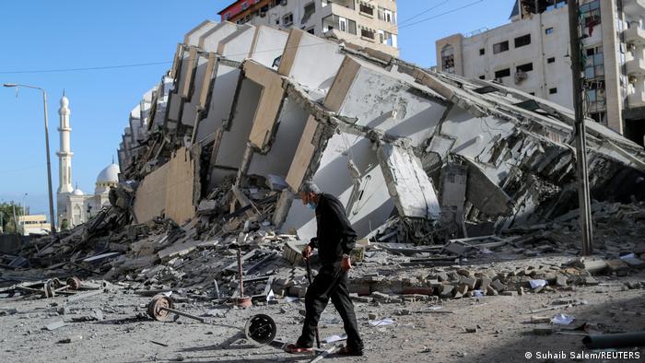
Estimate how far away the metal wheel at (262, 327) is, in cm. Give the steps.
Opposite edges: (244, 329), (276, 329)
Actual span ≈ 30.9 cm
Span in the image = 276 − 244 = 32 px
Focal length ≈ 540 px
Depth = focal length × actual span / span in the image = 540 × 30.9 / 32 = 521.4 cm
